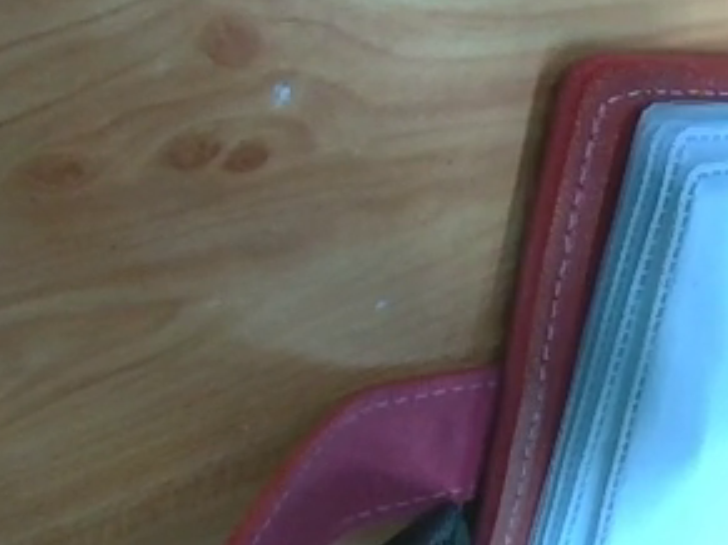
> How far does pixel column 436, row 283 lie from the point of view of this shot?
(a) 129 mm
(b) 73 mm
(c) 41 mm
a
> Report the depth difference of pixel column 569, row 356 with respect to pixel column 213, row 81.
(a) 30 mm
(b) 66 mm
a
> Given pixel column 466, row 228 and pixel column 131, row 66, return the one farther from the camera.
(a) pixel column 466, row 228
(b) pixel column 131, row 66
a
